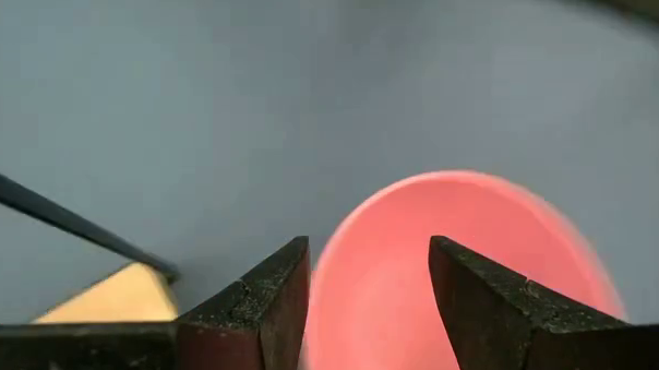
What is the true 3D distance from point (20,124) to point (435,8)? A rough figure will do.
Roughly 39 cm in a straight line.
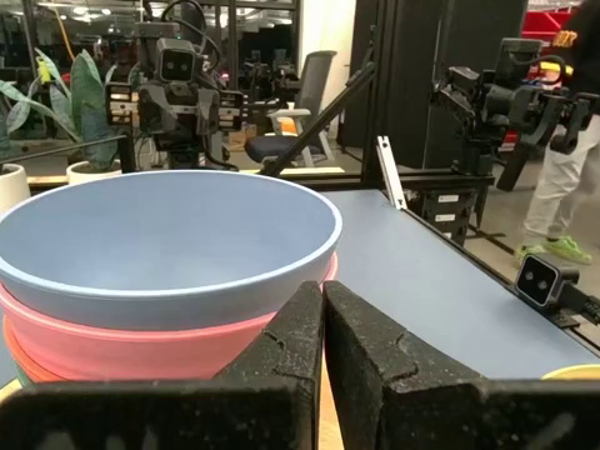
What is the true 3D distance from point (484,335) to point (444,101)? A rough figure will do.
Roughly 54 cm in a straight line.
